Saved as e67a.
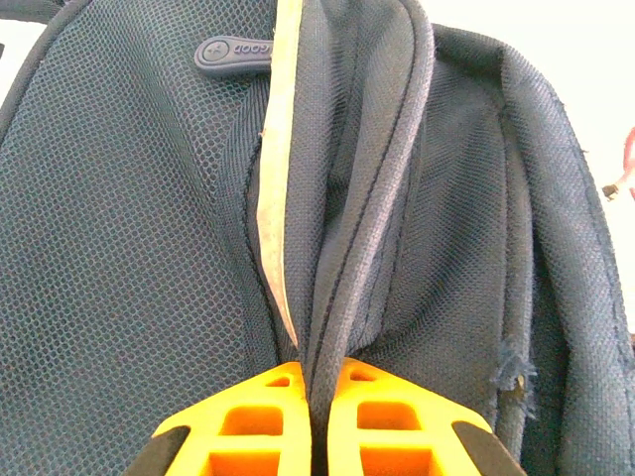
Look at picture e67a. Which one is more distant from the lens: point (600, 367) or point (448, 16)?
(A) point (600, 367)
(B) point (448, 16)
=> B
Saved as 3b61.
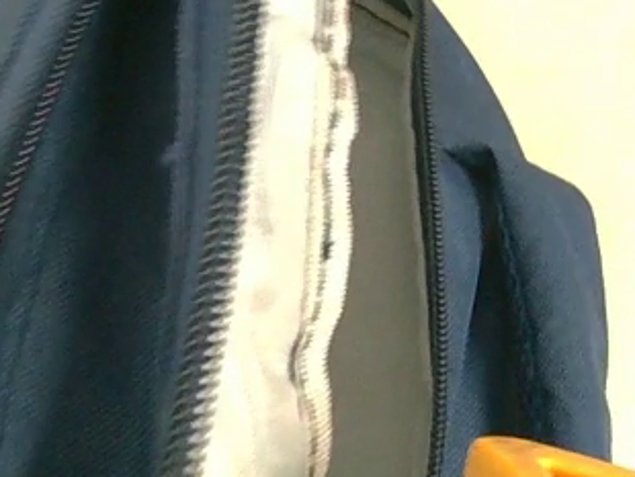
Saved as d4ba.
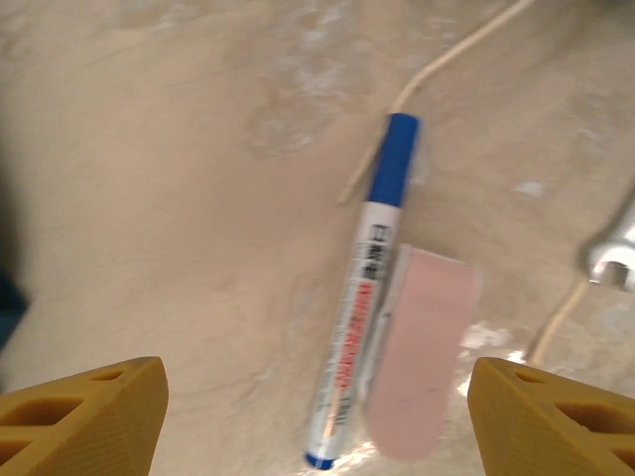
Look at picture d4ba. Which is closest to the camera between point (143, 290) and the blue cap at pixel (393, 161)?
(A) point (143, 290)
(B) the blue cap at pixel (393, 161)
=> B
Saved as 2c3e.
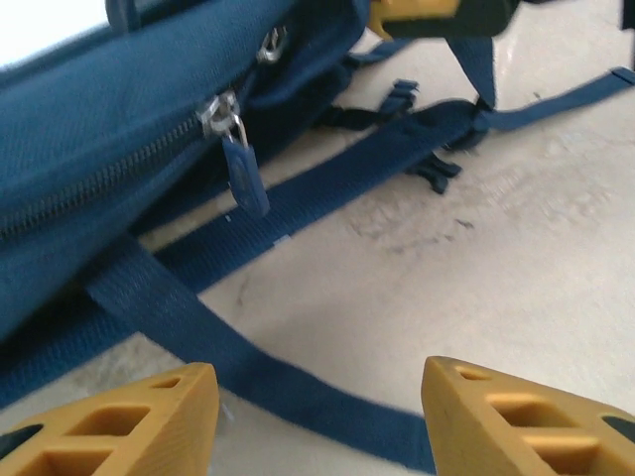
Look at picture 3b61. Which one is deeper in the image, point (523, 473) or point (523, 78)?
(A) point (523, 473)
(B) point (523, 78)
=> B
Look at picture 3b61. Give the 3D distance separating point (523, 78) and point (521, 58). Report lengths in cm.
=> 0.8 cm.
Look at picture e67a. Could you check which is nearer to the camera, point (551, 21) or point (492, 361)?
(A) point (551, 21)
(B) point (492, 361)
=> B
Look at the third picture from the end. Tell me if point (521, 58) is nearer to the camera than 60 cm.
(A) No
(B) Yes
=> B
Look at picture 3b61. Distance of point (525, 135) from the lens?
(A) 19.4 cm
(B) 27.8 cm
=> B
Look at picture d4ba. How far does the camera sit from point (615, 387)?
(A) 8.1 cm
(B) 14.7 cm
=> B
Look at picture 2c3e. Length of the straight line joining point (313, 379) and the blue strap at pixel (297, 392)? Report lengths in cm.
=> 1.0 cm.
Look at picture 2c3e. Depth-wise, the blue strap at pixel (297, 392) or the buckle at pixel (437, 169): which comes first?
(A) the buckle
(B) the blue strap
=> B
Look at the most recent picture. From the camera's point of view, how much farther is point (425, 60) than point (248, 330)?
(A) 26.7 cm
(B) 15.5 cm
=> B
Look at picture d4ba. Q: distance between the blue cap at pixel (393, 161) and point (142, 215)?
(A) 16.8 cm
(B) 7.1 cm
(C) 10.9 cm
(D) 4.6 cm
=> C
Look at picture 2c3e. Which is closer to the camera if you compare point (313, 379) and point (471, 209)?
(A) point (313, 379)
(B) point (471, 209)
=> A
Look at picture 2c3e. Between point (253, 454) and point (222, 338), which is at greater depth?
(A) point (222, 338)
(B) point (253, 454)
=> B
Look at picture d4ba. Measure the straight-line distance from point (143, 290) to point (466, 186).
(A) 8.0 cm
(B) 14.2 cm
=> B
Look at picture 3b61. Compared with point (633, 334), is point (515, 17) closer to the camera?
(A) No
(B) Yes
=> A
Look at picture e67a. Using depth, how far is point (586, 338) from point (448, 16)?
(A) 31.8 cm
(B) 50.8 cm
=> B
